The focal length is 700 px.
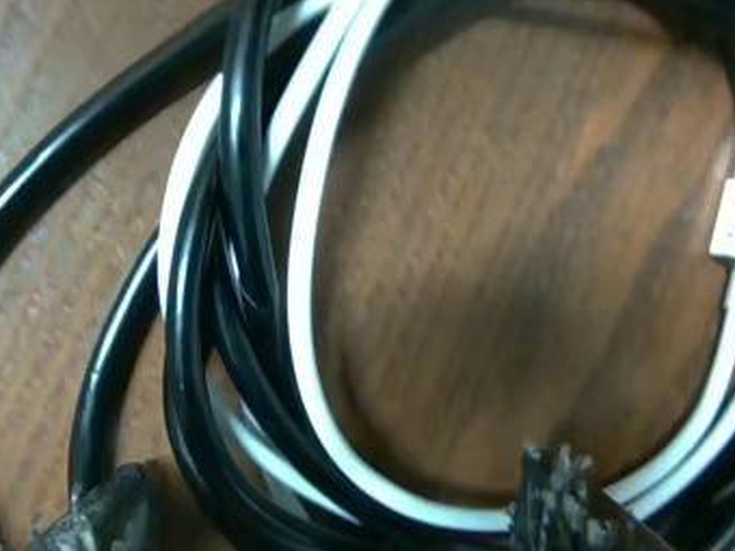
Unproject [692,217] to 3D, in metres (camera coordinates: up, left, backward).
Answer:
(0.010, -0.057, -0.127)

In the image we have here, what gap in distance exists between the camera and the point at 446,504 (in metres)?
0.115

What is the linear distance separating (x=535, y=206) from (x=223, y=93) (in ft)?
0.181

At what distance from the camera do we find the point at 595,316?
0.122 metres

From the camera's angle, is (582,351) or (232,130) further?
(582,351)

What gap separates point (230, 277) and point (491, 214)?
4.5 centimetres

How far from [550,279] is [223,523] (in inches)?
2.53

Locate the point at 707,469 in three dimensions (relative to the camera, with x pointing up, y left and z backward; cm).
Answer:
(-3.2, -5.5, -11.8)

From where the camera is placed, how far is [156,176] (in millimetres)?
96

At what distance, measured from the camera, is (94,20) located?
0.092 meters

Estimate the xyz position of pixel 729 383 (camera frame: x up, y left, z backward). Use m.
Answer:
(-0.019, -0.062, -0.124)

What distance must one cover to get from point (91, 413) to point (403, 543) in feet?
0.160

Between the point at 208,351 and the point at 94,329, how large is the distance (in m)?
0.016

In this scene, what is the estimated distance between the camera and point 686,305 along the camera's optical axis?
0.128m

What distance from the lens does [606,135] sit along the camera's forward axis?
0.393ft

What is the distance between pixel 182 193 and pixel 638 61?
0.080 m

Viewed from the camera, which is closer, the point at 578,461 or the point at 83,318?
the point at 83,318

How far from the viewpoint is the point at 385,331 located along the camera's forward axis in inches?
4.31

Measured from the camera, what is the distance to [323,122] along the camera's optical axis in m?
0.092

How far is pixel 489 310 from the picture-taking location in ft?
0.377

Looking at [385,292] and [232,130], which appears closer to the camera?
[232,130]
